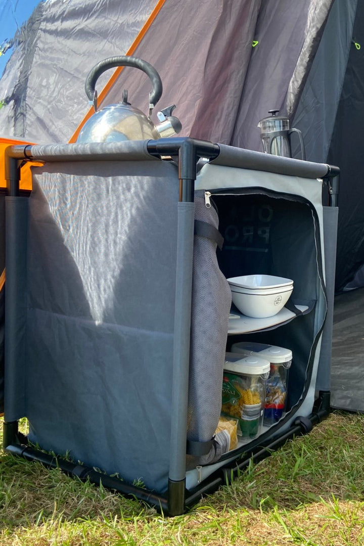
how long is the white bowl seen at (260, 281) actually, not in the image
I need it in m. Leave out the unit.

0.15

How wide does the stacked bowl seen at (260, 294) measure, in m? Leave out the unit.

0.13

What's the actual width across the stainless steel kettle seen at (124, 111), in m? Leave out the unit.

0.21

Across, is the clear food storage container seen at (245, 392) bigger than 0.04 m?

Yes.

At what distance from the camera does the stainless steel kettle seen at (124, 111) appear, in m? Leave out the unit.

1.81

